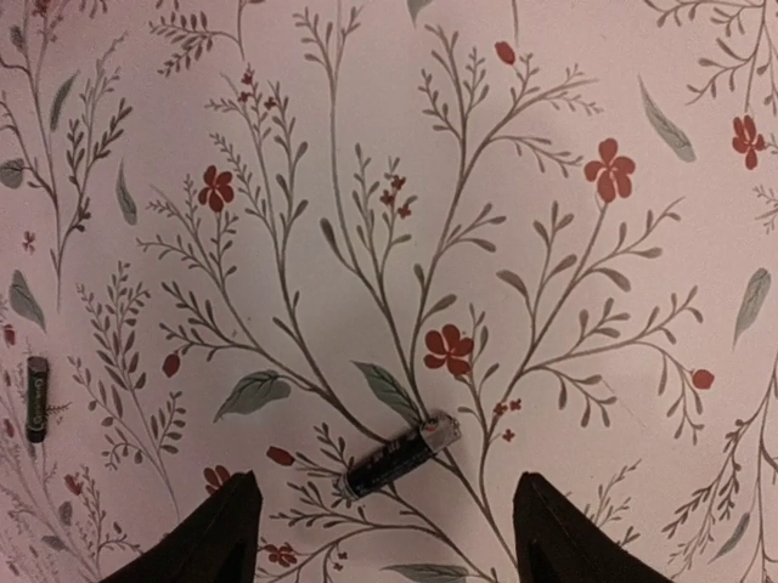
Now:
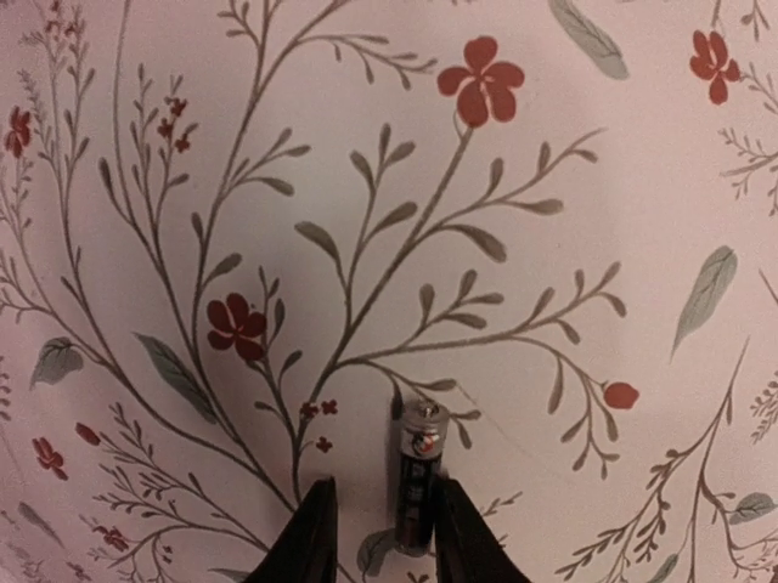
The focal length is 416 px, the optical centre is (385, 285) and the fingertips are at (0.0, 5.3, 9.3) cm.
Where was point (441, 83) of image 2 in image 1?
[586, 172]
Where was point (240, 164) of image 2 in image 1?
[454, 228]
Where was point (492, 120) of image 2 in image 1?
[618, 197]
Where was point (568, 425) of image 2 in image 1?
[670, 404]
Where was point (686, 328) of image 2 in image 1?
[741, 328]
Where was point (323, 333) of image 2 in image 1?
[515, 349]
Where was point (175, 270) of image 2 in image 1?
[398, 308]
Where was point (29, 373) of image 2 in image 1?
[217, 406]
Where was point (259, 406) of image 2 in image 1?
[461, 410]
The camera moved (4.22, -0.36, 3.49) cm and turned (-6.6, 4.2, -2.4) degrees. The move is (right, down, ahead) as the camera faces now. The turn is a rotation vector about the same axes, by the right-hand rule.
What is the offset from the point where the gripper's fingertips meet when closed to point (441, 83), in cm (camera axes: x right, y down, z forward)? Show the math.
Same point in image 1: (586, 172)
Lens distortion: too large to triangulate
Depth by eye ≈ 7.5 cm
Right of the camera ≈ 1.1 cm
Down from the camera ≈ -4.0 cm
Offset = (right, down, depth) - fingertips = (1.1, -4.0, 7.5) - (0.0, 5.3, 9.3) = (1.1, -9.3, -1.8) cm
Between the fingers? no
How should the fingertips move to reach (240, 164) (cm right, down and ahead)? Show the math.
Same point in image 1: (454, 228)
Lens distortion: small
With the camera's turn undone = (454, 228) rotated by (6.6, -4.2, 2.4) degrees = (428, 181)
Parallax in x = 428 - 240 = 188 px
Pixels from centre = 428 - 385 = 43 px
Depth = (focal length * move right - pixels from centre * move ahead) / parallax = (416 * 4.22 - 43 * 3.49) / 188 = (1755.52 - 150.07) / 188 = 1605.45 / 188 = 8.5 cm
Right of the camera ≈ -3.2 cm
Down from the camera ≈ -2.7 cm
Offset = (right, down, depth) - fingertips = (-3.2, -2.7, 8.5) - (0.0, 5.3, 9.3) = (-3.2, -8.0, -0.8) cm
Between the fingers? no
